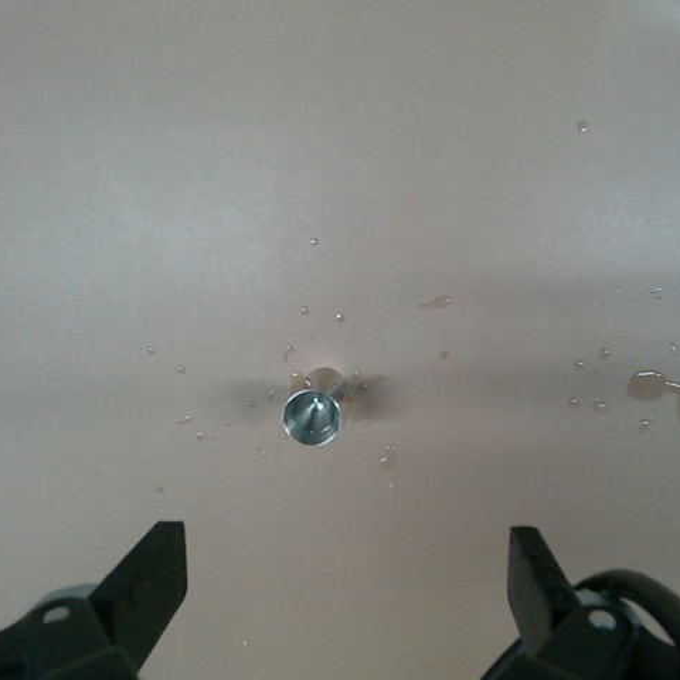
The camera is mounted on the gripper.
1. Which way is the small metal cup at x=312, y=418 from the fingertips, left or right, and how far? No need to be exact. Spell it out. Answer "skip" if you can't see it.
Left five centimetres.
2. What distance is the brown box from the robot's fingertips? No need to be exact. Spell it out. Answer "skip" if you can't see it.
skip
